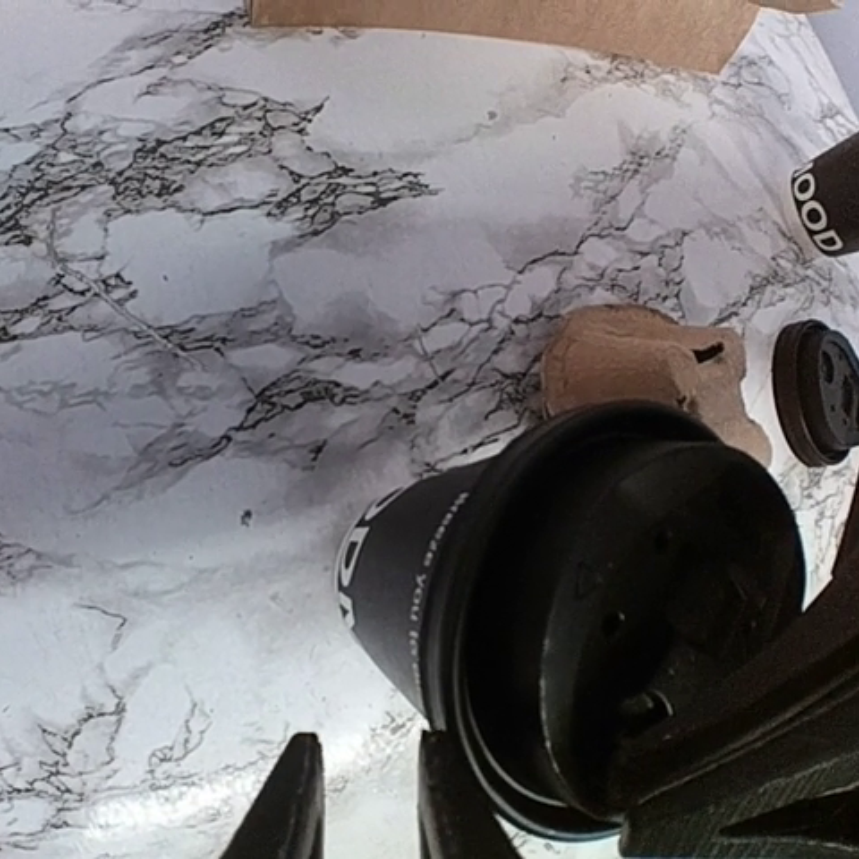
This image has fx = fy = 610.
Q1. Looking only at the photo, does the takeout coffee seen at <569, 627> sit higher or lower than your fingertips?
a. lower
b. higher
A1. b.

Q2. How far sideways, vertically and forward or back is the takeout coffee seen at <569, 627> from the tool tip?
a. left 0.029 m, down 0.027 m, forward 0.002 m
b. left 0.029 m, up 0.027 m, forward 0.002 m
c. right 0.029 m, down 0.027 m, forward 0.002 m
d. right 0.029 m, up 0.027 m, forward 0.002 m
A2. d.

